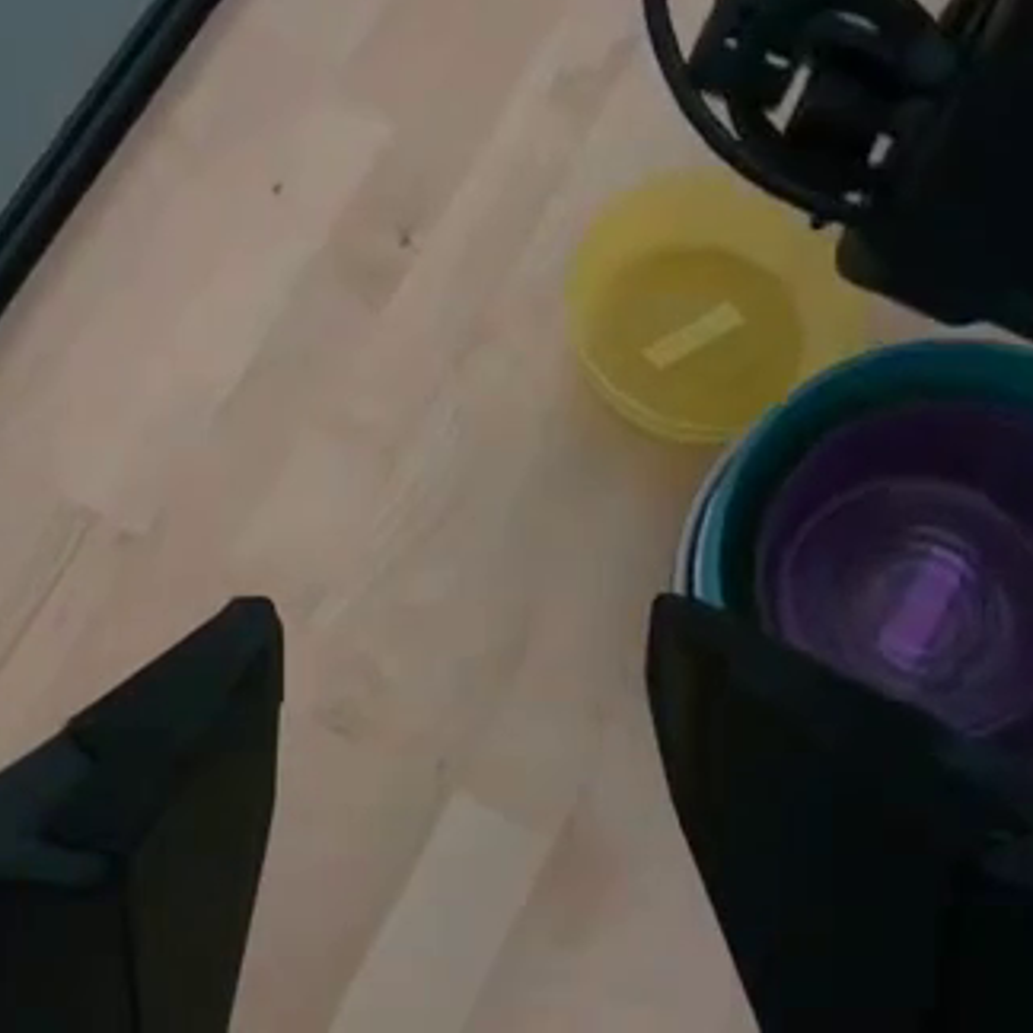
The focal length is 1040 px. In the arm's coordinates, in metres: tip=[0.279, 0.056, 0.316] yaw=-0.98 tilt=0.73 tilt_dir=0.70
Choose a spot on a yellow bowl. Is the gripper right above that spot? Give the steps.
Yellow bowl: at (699, 342)
Going straight down, the gripper lands at: (495, 815)
Error right in the picture ≈ 0.099 m
Error up in the picture ≈ 0.197 m
Picture right, in the arm's axes = (cos(yaw), sin(yaw)) = (cos(-0.98), sin(-0.98)) = (0.557, -0.830)
Picture up, in the arm's axes = (-sin(yaw), cos(yaw)) = (0.830, 0.557)
Move = error right · picture right + error up · picture up = 0.099 · (0.557, -0.830) + 0.197 · (0.830, 0.557) = (0.219, 0.028) m
Goal = tip + move = (0.279, 0.056) + (0.219, 0.028) = (0.498, 0.084) m
Distance to move = √(0.219² + 0.028²) = 0.221 m
Lined up (within 0.02 m)? 0.221 ≥ 0.02, so no
